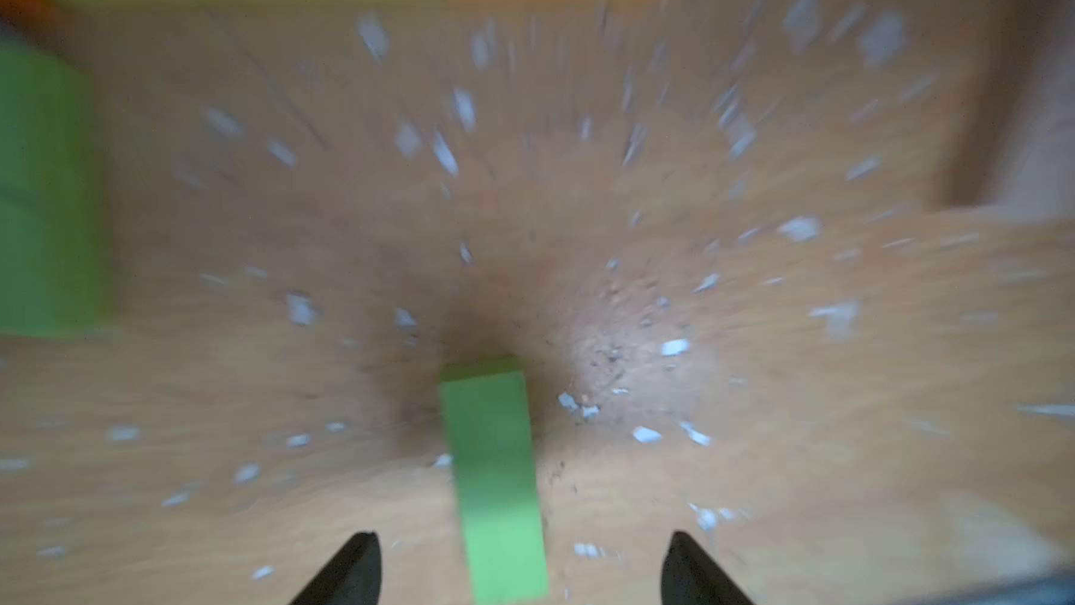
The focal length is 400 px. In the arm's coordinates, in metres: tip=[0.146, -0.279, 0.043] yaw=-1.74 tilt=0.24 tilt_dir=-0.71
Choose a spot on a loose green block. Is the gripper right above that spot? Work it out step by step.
Loose green block: at (495, 483)
Spot straight below the gripper: (502, 486)
Gap right in the image ≈ -0.002 m
Gap up in the image ≈ 0.001 m
Image right, in the arm's axes = (cos(yaw), sin(yaw)) = (cos(-1.74), sin(-1.74)) = (-0.168, -0.986)
Image up, in the arm's axes = (-sin(yaw), cos(yaw)) = (0.986, -0.168)
Move = gap right · image right + gap up · image up = -0.002 · (-0.168, -0.986) + 0.001 · (0.986, -0.168) = (0.001, 0.002) m
Target = tip + move = (0.146, -0.279) + (0.001, 0.002) = (0.147, -0.277) m
Distance to move = √(0.001² + 0.002²) = 0.002 m
Lined up (within 0.02 m)? 0.002 < 0.02, so yes
